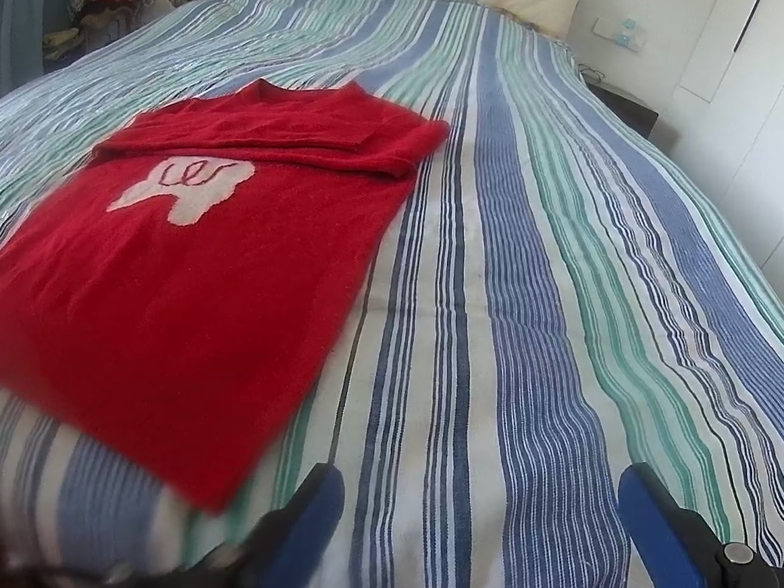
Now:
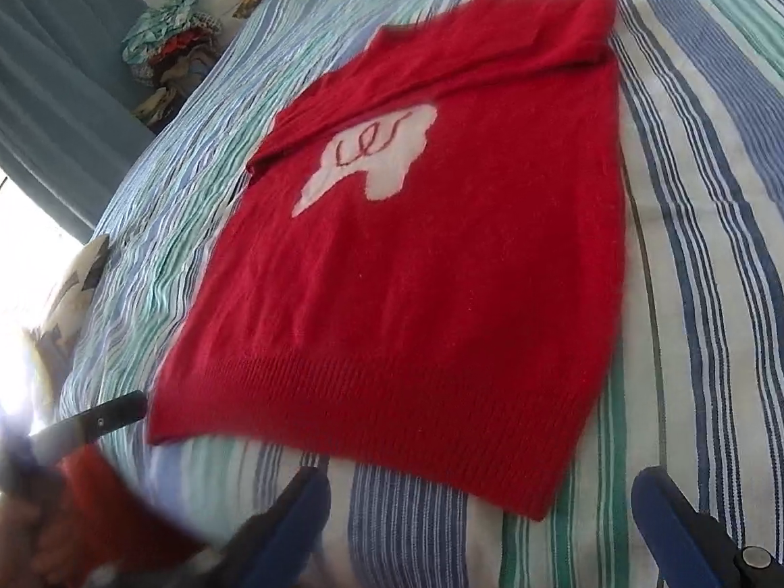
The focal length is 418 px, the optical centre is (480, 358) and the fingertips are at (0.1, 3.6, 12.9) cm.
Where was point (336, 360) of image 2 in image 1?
[92, 344]
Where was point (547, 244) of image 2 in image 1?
[285, 304]
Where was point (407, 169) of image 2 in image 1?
[207, 209]
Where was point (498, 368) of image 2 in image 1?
[213, 389]
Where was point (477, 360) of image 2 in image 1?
[200, 378]
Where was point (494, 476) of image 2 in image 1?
[188, 473]
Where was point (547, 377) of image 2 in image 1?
[249, 406]
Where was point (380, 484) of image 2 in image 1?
[94, 458]
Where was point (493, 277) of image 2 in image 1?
[234, 317]
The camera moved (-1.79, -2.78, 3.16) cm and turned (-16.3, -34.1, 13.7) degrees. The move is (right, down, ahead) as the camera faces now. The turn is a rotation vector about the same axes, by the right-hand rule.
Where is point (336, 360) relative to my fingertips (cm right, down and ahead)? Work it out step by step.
Match in image 1: (92, 344)
Lens distortion: too large to triangulate
Depth ≈ 19.8 cm
Right of the camera ≈ -7.1 cm
Down from the camera ≈ 0.1 cm
From the fingertips = (right, down, depth) - fingertips = (-7.1, 0.1, 19.8) - (0.1, 3.6, 12.9) = (-7.2, -3.5, 6.9) cm
Between the fingers? no
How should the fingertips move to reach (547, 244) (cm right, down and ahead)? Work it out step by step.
Match in image 1: (285, 304)
Lens distortion: too large to triangulate
Depth ≈ 18.6 cm
Right of the camera ≈ 3.1 cm
Down from the camera ≈ -5.3 cm
From the fingertips = (right, down, depth) - fingertips = (3.1, -5.3, 18.6) - (0.1, 3.6, 12.9) = (3.0, -8.9, 5.7) cm
Between the fingers? no
